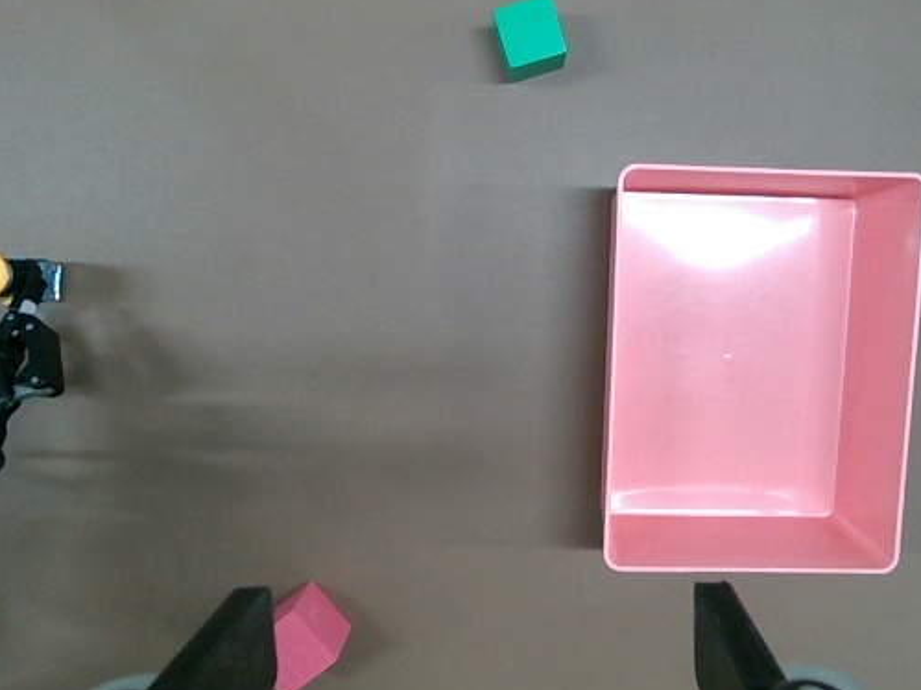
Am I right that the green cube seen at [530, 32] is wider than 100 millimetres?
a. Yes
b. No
b. No
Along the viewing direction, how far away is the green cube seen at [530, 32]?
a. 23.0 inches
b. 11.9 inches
a. 23.0 inches
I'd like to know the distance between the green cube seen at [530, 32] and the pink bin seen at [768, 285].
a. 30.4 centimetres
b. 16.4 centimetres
a. 30.4 centimetres
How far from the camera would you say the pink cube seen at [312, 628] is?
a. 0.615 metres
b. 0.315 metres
a. 0.615 metres
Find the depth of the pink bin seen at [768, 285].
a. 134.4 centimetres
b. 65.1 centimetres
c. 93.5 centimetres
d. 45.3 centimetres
b. 65.1 centimetres
